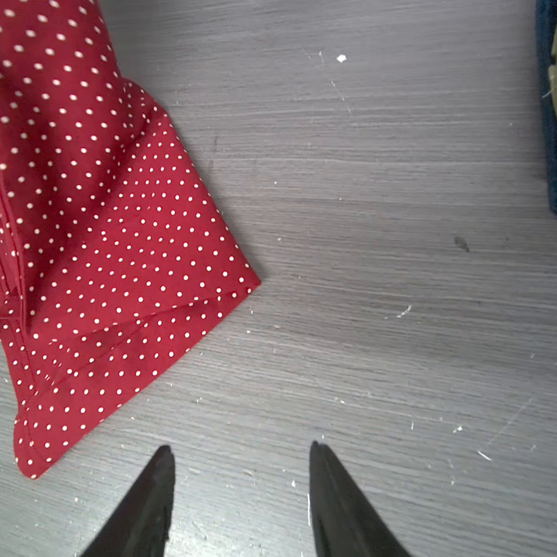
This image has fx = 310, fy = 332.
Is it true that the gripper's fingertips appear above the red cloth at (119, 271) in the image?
no
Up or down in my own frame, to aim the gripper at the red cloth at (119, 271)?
down
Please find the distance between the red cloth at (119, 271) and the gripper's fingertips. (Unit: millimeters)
roughly 201 millimeters
